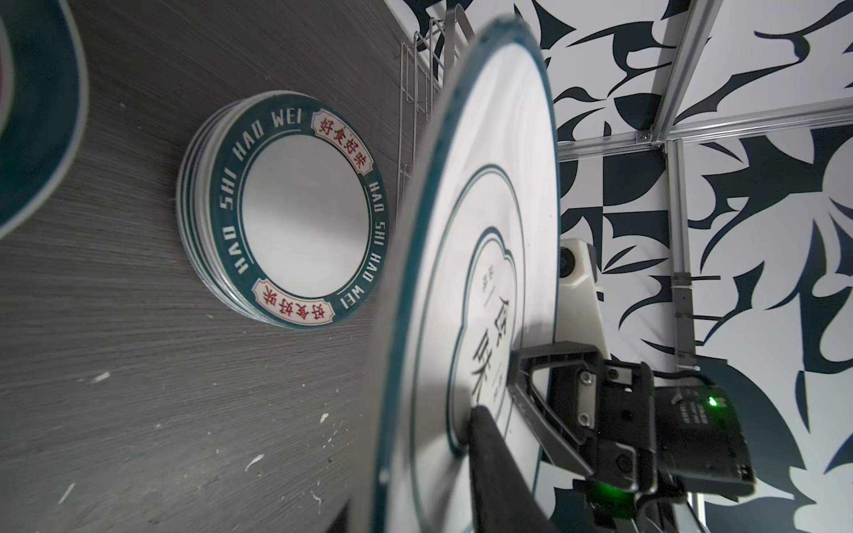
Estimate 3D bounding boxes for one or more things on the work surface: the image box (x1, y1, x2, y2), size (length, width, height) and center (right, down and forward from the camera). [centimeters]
1. stack of plates: [176, 91, 390, 329]; [17.9, 17.3, 5.1]; [-11.5, -4.2, 27.2] cm

